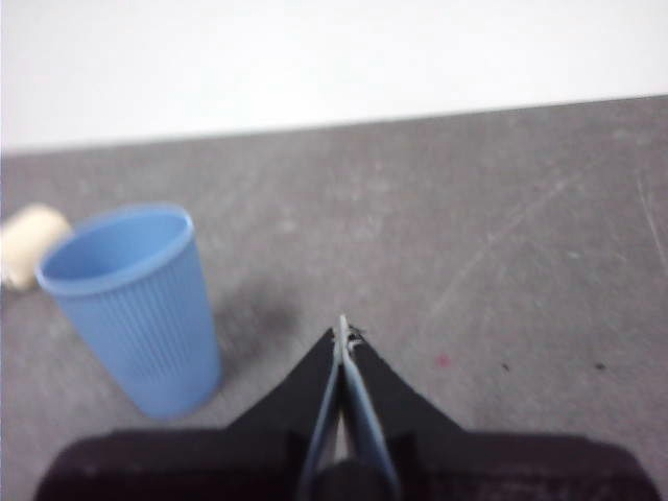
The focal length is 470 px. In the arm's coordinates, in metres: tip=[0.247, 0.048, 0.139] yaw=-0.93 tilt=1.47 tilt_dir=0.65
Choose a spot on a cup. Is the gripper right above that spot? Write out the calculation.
Cup: pixel (137, 303)
Going straight down, the gripper lands: below the image
Error right in the image ≈ -0.106 m
Error up in the image ≈ 0.089 m
Image right, in the arm's axes = (cos(yaw), sin(yaw)) = (cos(-0.93), sin(-0.93)) = (0.598, -0.802)
Image up, in the arm's axes = (-sin(yaw), cos(yaw)) = (0.802, 0.598)
Move = error right × image right + error up × image up = -0.106 × (0.598, -0.802) + 0.089 × (0.802, 0.598) = (0.008, 0.138) m
Goal = tip + move = (0.247, 0.048) + (0.008, 0.138) = (0.255, 0.186) m
Length of the move = √(0.008² + 0.138²) = 0.138 m
Lined up (within 0.02 m)? 0.138 ≥ 0.02, so no
